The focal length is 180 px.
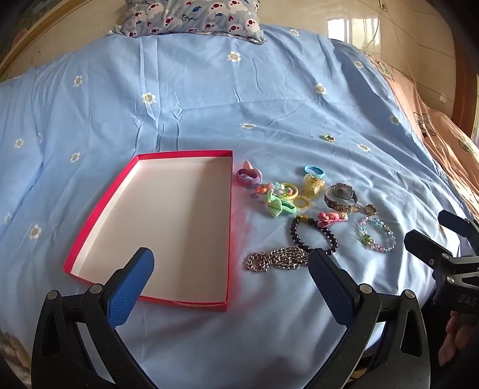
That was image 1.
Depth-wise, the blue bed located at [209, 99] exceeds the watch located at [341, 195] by 266 millimeters.
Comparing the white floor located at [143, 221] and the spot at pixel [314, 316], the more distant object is the white floor located at [143, 221].
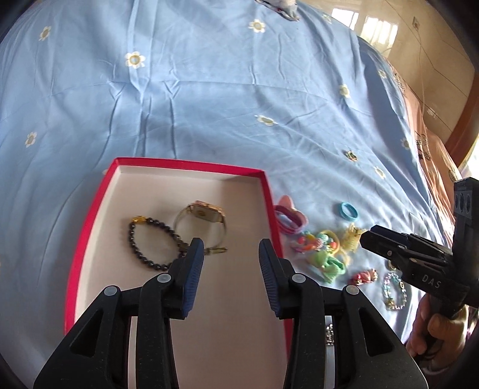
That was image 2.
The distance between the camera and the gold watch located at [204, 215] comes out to 213 millimeters.
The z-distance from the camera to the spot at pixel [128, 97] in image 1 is 458 millimeters.
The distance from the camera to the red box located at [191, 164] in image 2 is 236 millimeters.
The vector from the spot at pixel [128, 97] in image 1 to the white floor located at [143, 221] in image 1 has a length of 453 millimeters.
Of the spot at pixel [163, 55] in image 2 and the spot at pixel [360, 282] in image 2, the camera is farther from the spot at pixel [163, 55] in image 2.
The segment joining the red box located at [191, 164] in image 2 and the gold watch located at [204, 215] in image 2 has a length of 72 millimeters.
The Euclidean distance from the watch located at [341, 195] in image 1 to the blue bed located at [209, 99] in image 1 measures 475 millimeters.
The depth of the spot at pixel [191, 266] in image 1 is 196 millimeters.
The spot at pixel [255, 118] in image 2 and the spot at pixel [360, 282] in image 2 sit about 359 millimeters from each other.
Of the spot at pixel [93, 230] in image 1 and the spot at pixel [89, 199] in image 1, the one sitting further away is the spot at pixel [89, 199] in image 1.
